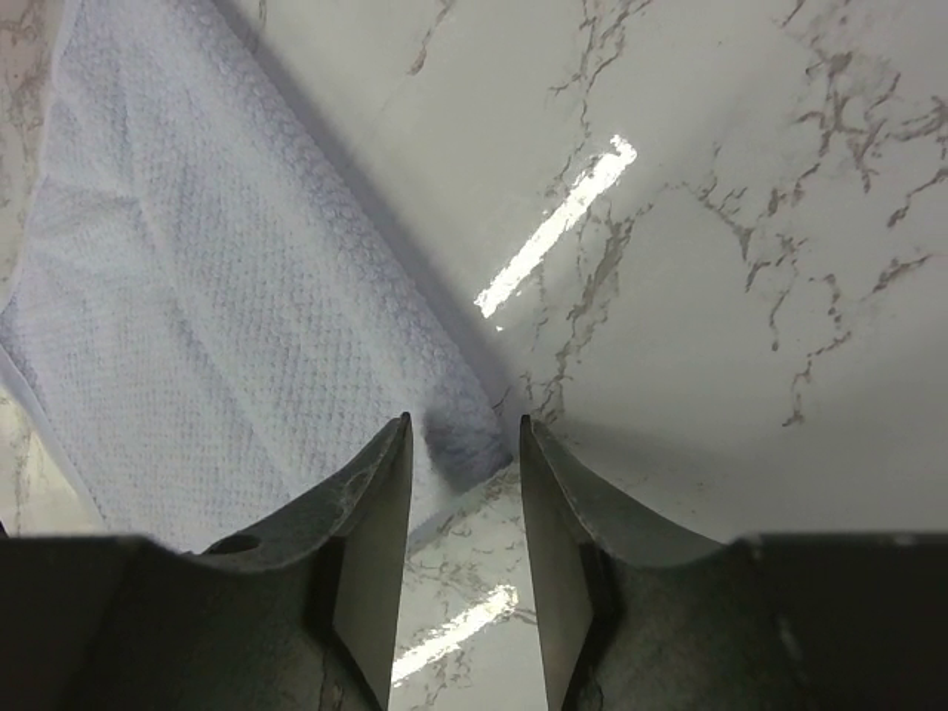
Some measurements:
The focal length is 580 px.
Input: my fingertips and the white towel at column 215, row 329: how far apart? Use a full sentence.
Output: The gap from the gripper tips to the white towel is around 11.4cm.
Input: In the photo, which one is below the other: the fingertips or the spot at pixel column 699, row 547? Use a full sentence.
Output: The spot at pixel column 699, row 547 appears below the fingertips in the photo.
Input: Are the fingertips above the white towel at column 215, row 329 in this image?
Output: No.
